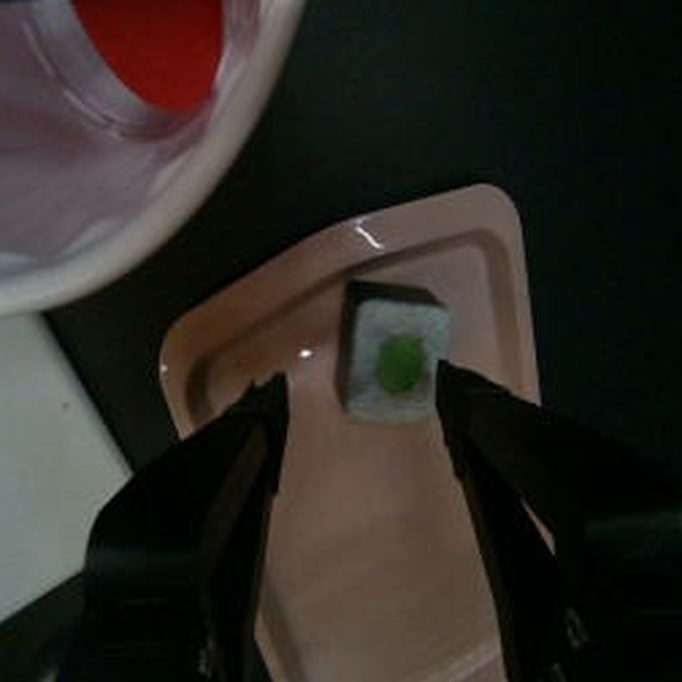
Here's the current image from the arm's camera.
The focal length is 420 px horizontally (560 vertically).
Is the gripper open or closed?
The gripper is open.
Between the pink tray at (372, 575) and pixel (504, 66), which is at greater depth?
the pink tray at (372, 575)
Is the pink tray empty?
No, there is a small block with a green dot on it.
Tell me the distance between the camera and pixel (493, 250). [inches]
6.7 in
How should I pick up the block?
Grip it gently by two opposite sides and lift it straight up so the tray isn't bumped.
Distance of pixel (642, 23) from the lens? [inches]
6.4 in
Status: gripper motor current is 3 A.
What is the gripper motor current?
The gripper motor current is 3 A.
